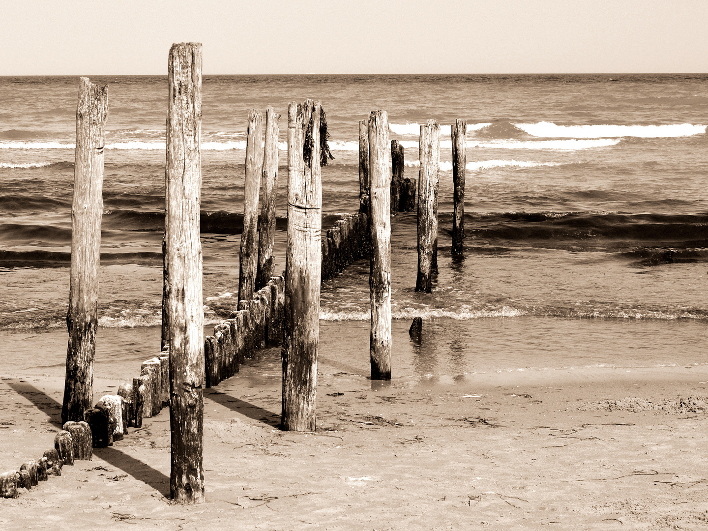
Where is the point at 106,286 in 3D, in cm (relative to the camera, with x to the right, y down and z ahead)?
(-385, 33, 2292)

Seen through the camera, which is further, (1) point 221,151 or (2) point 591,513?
(1) point 221,151

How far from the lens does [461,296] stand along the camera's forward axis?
2198 centimetres

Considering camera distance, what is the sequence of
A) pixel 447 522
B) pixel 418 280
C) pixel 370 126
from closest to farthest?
pixel 447 522
pixel 370 126
pixel 418 280

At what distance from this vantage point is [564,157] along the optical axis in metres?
56.9

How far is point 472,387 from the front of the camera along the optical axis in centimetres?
1444

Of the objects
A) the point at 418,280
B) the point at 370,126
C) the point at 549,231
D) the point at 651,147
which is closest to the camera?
the point at 370,126

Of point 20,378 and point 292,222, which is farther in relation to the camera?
point 20,378

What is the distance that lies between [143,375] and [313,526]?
4225 millimetres

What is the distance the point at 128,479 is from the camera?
9.62 m

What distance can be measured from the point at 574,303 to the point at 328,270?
398 cm

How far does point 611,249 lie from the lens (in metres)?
30.1

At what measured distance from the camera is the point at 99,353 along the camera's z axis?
1669 cm

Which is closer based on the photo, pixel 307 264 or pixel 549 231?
pixel 307 264

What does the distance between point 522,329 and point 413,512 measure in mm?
10175

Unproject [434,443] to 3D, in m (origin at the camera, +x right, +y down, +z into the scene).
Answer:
(0.62, 1.36, 11.29)

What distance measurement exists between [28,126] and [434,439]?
214ft

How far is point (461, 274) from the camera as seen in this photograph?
988 inches

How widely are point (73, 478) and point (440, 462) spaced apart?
8.45 feet

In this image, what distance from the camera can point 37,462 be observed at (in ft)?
31.1

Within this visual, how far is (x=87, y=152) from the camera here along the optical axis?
10.9 metres

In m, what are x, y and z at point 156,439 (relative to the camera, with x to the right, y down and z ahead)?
(-1.52, 1.34, 11.35)

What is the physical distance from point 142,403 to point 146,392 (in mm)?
164
